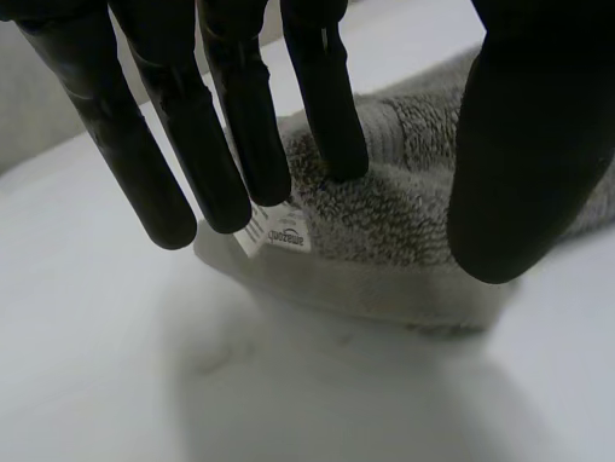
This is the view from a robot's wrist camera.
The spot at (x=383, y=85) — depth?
Looking through the camera, the spot at (x=383, y=85) is about 37.0 cm away.
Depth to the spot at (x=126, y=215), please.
In this image, the depth of the spot at (x=126, y=215) is roughly 34.7 cm.
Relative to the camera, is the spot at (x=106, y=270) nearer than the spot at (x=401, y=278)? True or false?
False.
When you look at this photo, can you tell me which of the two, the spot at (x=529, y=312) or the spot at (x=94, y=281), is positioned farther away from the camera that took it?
Between the spot at (x=529, y=312) and the spot at (x=94, y=281), the greater distance from the camera belongs to the spot at (x=94, y=281).
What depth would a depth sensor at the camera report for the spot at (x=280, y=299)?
The range from the camera to the spot at (x=280, y=299) is 20.6 cm.
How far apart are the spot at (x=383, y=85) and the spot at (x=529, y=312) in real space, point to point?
From the spot at (x=383, y=85) to the spot at (x=529, y=312) it is 25.6 cm.
